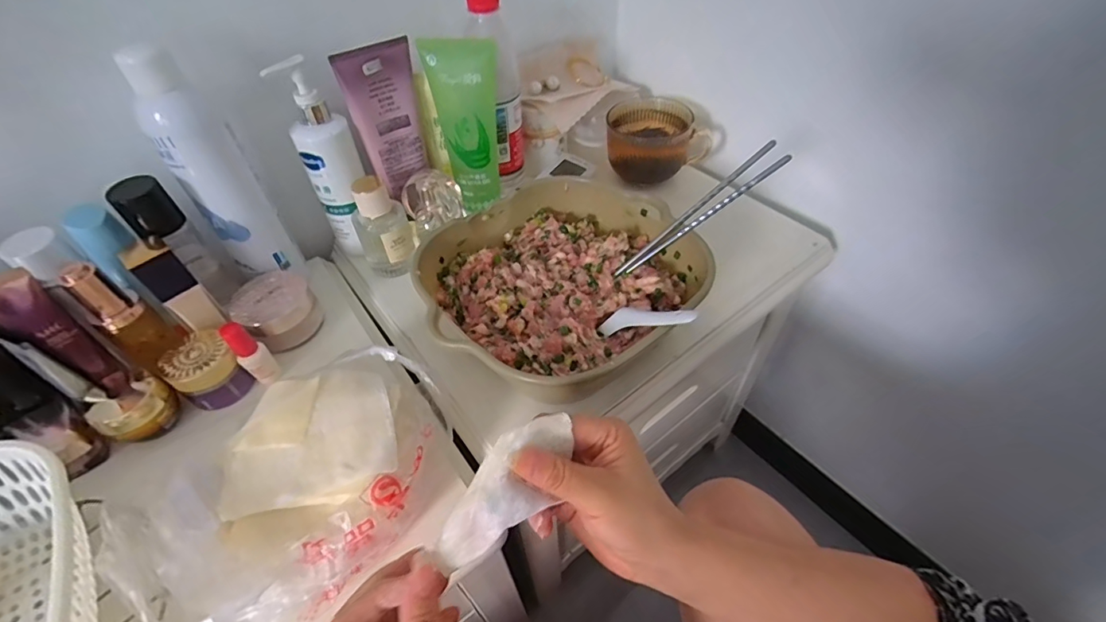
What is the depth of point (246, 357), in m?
0.404
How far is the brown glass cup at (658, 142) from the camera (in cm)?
59.3
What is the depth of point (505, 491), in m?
0.247
